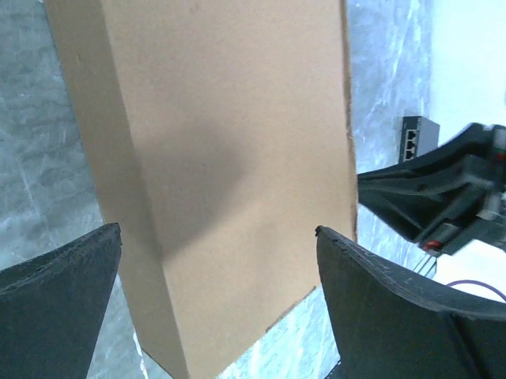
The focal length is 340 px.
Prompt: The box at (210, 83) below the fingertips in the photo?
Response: No.

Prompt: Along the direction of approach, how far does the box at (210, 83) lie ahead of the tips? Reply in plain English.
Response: 2.7 inches in the pointing direction.

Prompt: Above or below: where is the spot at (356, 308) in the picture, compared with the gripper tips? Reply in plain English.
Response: In the picture, the spot at (356, 308) is below the gripper tips.

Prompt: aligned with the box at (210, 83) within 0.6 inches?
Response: No.

